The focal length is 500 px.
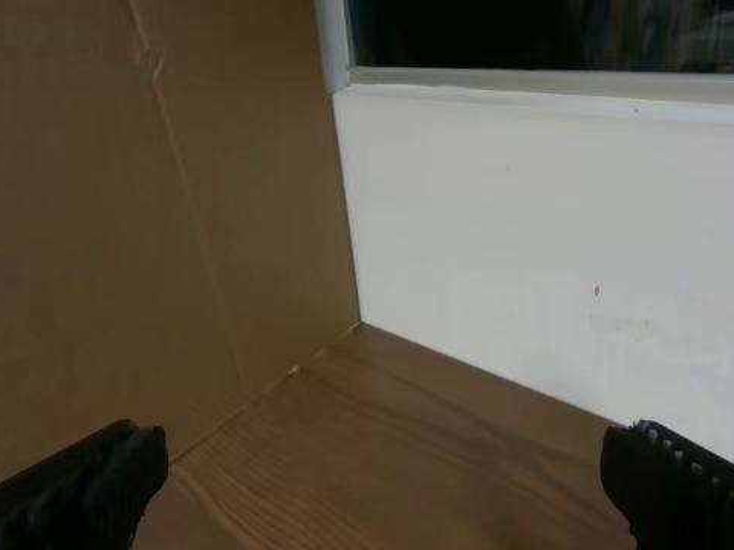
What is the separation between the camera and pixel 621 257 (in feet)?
1.577

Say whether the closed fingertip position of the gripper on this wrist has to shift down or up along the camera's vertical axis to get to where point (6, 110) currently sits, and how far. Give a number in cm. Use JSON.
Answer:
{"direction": "up", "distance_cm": 16.0}

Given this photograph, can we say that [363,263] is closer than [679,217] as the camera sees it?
No

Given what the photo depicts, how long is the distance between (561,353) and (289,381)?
0.358 meters

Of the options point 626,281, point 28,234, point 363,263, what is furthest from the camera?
point 363,263

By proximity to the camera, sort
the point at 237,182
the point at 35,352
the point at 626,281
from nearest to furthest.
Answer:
1. the point at 35,352
2. the point at 626,281
3. the point at 237,182

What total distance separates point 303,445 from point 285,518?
0.308ft

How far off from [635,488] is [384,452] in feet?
1.678

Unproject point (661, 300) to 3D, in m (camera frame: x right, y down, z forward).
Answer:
(0.289, 0.025, 0.473)

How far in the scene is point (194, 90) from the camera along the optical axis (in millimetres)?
498

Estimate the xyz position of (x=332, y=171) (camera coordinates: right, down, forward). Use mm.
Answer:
(-45, -138, 666)

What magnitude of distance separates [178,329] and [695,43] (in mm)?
579

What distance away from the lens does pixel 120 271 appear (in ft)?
1.609

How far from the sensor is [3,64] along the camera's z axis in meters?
0.383

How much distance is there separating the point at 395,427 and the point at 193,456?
0.239 meters

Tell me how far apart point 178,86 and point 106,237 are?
0.160 metres

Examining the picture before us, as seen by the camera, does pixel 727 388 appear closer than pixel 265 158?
Yes

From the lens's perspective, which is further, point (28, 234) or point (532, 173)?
point (532, 173)

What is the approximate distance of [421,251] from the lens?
0.652m

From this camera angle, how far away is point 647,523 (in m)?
0.080

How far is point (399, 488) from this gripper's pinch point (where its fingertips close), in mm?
469

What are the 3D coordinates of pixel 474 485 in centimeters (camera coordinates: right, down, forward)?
(11.4, 22.1, 51.6)

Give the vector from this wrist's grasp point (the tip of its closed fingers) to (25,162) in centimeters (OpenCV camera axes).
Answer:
(-27.8, -12.4, 31.3)

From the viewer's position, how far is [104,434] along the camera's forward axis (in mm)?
84

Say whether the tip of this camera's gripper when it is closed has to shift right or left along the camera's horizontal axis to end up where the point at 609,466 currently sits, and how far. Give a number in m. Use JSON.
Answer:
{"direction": "right", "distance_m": 0.042}

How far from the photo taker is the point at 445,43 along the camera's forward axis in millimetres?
569

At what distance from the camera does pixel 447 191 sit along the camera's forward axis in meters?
0.583
